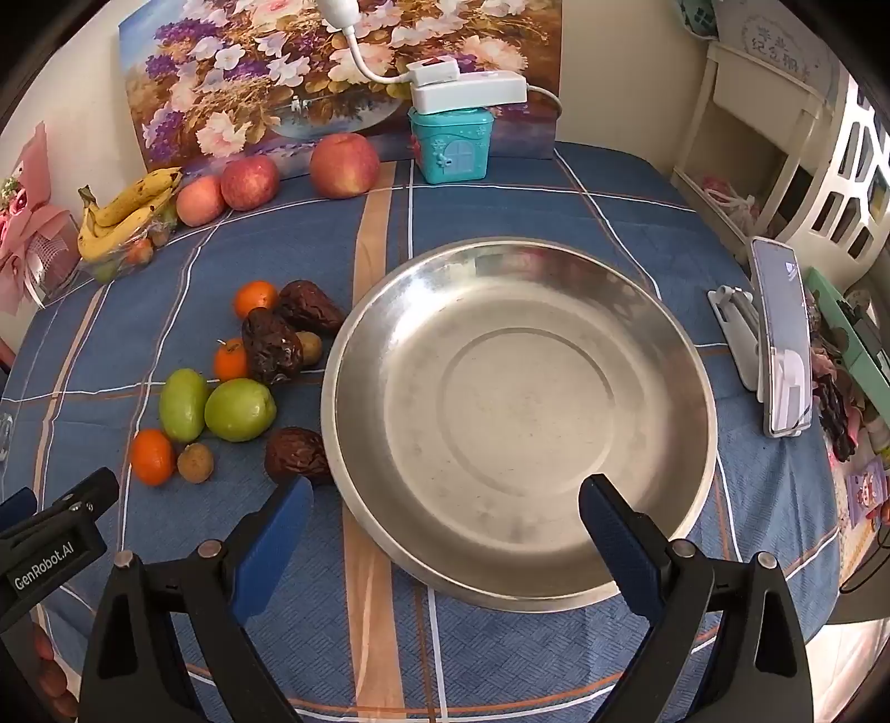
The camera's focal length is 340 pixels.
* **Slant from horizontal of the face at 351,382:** 57°
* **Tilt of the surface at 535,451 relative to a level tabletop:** 1°
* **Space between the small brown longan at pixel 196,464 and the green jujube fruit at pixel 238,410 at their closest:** 0.01 meters
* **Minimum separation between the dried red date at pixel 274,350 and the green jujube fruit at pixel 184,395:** 0.04 meters
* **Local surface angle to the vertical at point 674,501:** 25°
